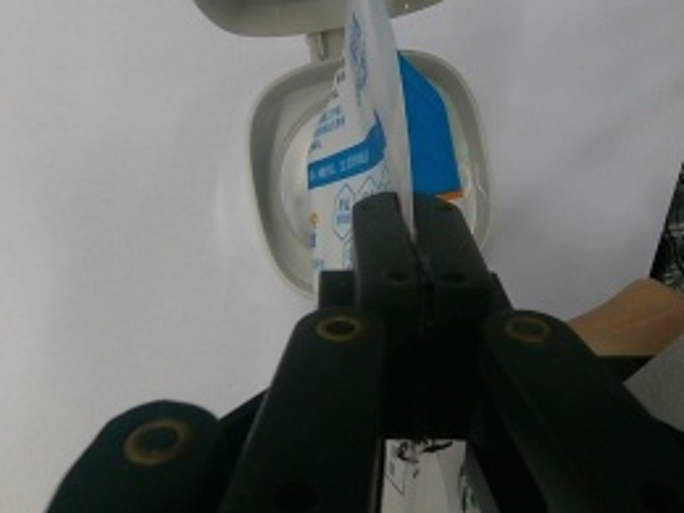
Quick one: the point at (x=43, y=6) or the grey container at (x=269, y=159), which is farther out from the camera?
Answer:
For the grey container at (x=269, y=159) versus the point at (x=43, y=6), the deeper object is the point at (x=43, y=6).
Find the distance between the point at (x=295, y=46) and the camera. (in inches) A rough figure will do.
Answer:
The distance between the lens and the point at (x=295, y=46) is 11 in.
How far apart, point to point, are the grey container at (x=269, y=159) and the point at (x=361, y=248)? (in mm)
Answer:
The grey container at (x=269, y=159) and the point at (x=361, y=248) are 93 mm apart.
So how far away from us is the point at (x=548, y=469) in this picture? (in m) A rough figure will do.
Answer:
Seen from the camera, the point at (x=548, y=469) lies at a depth of 0.06 m.
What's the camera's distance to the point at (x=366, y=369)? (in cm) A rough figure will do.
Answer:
The distance between the lens and the point at (x=366, y=369) is 7 cm.
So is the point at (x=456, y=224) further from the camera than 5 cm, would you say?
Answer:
yep
